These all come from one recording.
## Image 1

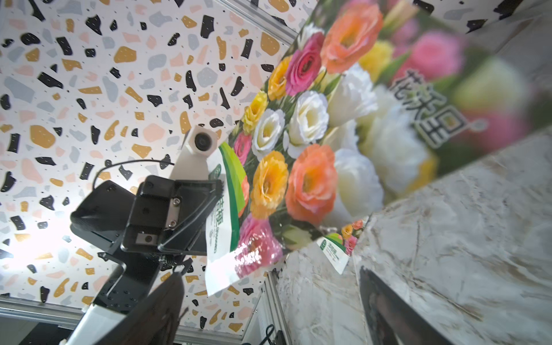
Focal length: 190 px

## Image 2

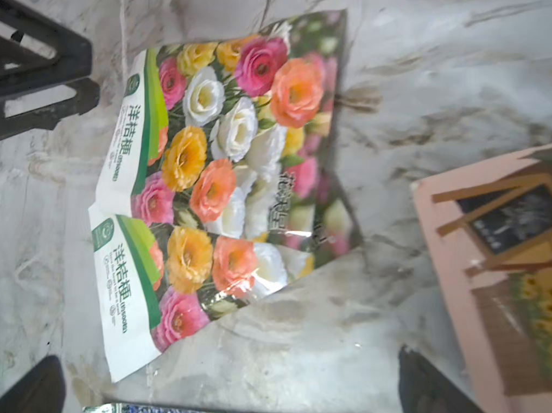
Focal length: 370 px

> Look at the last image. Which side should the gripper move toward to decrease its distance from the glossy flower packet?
left
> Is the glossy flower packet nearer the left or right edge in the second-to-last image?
right
